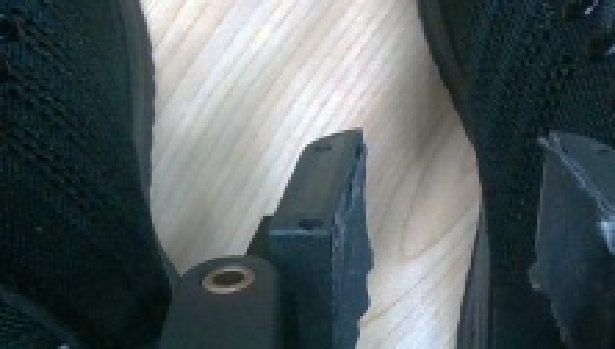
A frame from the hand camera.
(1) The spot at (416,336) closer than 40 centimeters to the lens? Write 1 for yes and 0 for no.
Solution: 1
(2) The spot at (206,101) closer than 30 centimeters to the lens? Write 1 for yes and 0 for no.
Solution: 1
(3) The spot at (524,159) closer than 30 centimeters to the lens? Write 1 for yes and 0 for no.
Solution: 1
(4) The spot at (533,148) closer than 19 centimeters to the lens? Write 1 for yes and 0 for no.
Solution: 1
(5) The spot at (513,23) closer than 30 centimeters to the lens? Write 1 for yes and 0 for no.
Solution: 1
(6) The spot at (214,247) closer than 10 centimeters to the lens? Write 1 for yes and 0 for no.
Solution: 0
